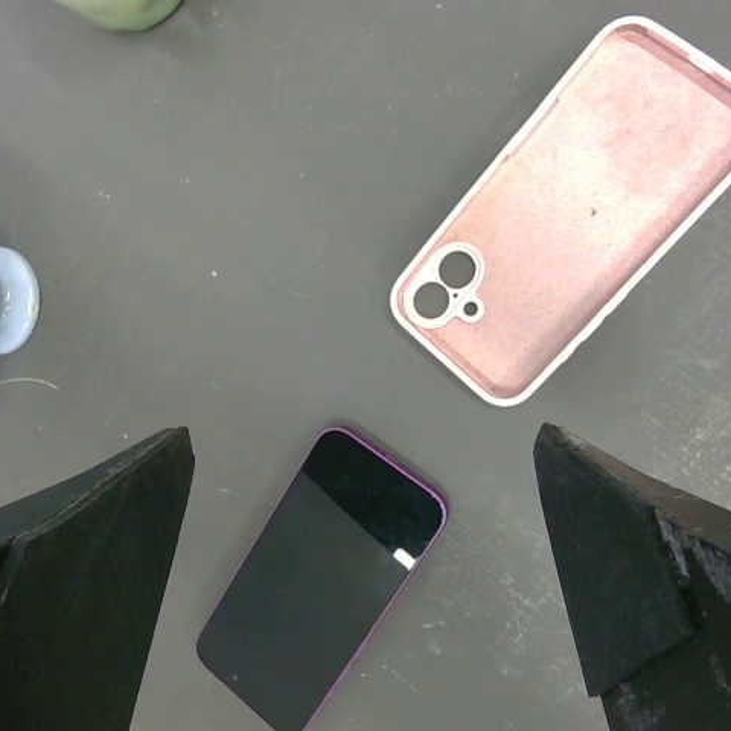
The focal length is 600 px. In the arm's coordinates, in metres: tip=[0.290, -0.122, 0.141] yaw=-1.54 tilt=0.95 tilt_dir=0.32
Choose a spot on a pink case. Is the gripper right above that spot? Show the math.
Pink case: at (648, 128)
Where the gripper would land: (467, 415)
Error right in the image ≈ 0.074 m
Error up in the image ≈ 0.114 m
Image right, in the arm's axes = (cos(yaw), sin(yaw)) = (cos(-1.54), sin(-1.54)) = (0.031, -1.000)
Image up, in the arm's axes = (-sin(yaw), cos(yaw)) = (1.000, 0.031)
Move = error right × image right + error up × image up = 0.074 × (0.031, -1.000) + 0.114 × (1.000, 0.031) = (0.116, -0.070) m
Target = tip + move = (0.290, -0.122) + (0.116, -0.070) = (0.406, -0.192) m
Distance to move = √(0.116² + (-0.070)²) = 0.135 m
Lined up (within 0.02 m)? 0.135 ≥ 0.02, so no
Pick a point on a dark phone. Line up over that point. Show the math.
Dark phone: at (354, 524)
Where the gripper would land: (467, 415)
Error right in the image ≈ -0.051 m
Error up in the image ≈ -0.051 m
Image right, in the arm's axes = (cos(yaw), sin(yaw)) = (cos(-1.54), sin(-1.54)) = (0.031, -1.000)
Image up, in the arm's axes = (-sin(yaw), cos(yaw)) = (1.000, 0.031)
Move = error right × image right + error up × image up = -0.051 × (0.031, -1.000) + (-0.051) × (1.000, 0.031) = (-0.053, 0.049) m
Target = tip + move = (0.290, -0.122) + (-0.053, 0.049) = (0.237, -0.073) m
Distance to move = √((-0.053)² + 0.049²) = 0.072 m
Lined up before moving (within 0.02 m)? 0.072 ≥ 0.02, so no
